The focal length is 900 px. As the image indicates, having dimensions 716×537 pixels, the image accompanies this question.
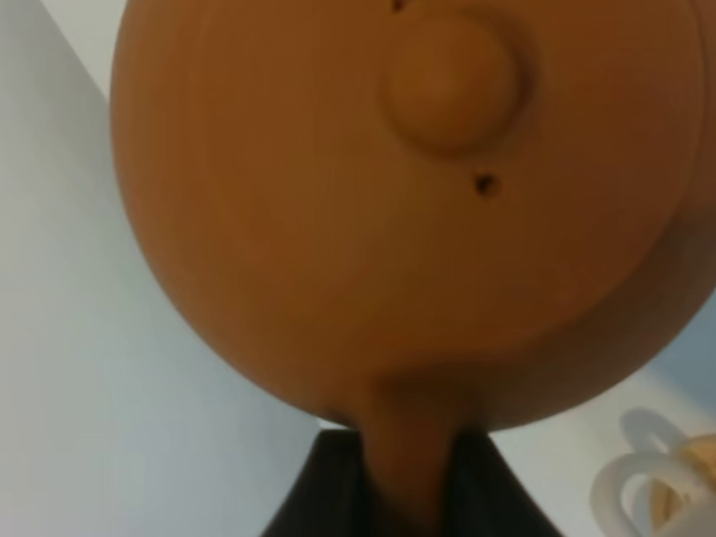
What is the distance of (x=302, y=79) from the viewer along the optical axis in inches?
3.98

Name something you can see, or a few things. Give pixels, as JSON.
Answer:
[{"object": "teapot", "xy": [440, 149]}]

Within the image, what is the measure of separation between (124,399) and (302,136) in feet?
1.238

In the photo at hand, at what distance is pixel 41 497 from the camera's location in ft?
1.429

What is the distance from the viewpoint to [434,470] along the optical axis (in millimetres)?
100

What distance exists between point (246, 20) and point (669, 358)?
0.577 feet

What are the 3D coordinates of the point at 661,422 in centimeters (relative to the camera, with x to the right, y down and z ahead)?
(8.4, 4.3, 25.5)

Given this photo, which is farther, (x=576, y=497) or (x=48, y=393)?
(x=48, y=393)

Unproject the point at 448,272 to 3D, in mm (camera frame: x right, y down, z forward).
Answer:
(10, 0, 102)

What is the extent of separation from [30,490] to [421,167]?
15.22 inches

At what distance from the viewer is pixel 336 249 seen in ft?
0.335

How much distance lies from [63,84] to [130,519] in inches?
8.43

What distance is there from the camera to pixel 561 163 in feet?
0.331

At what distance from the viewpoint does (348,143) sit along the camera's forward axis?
0.331 feet

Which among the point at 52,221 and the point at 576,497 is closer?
the point at 576,497

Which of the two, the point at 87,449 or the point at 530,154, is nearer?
the point at 530,154

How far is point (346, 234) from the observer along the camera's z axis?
10.2 cm

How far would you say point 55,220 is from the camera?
44.3cm
